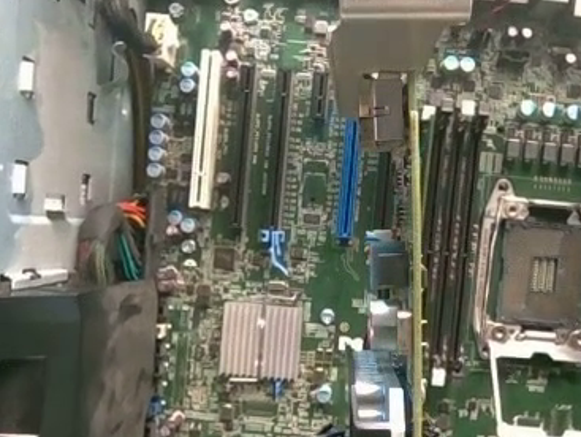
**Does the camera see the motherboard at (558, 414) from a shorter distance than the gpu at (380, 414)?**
No.

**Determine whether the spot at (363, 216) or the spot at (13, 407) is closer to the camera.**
spot at (13, 407)

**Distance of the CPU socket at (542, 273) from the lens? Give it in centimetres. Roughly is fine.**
34

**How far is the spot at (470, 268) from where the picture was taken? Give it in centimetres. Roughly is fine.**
35

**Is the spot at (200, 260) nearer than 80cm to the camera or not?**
Yes.

